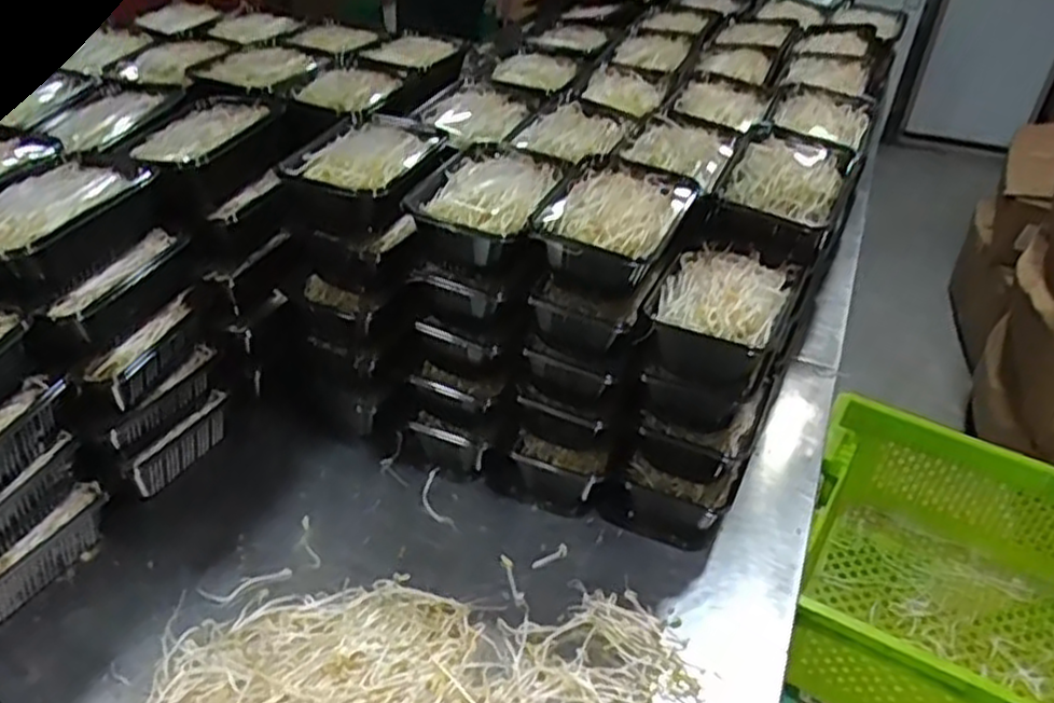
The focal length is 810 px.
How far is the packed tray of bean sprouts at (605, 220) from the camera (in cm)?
77.1
